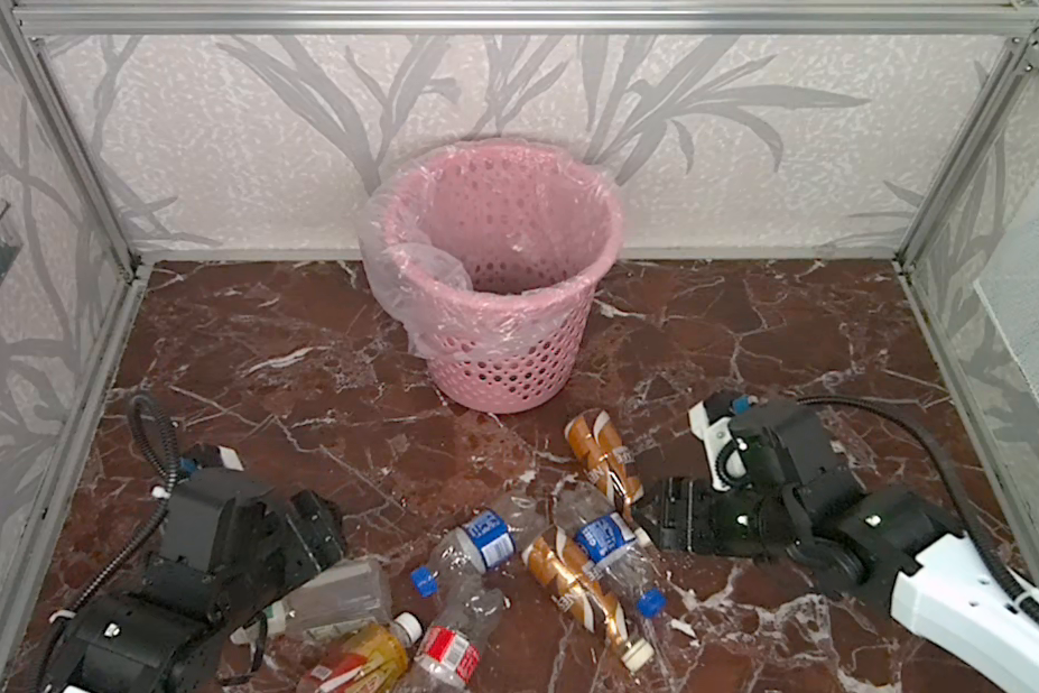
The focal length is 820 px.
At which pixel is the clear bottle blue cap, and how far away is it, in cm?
(485, 542), 89.1 cm
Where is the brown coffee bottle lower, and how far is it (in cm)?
(550, 556), 87.3 cm
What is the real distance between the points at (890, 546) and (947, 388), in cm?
66.6
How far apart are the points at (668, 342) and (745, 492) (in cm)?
45.8
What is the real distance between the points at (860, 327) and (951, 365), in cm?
14.7
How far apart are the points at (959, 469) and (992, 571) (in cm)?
56.1
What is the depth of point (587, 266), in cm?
88.0
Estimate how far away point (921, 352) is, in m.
1.141
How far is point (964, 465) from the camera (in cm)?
101.9
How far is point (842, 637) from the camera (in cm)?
87.9
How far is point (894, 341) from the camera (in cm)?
114.9
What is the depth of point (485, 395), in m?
1.019
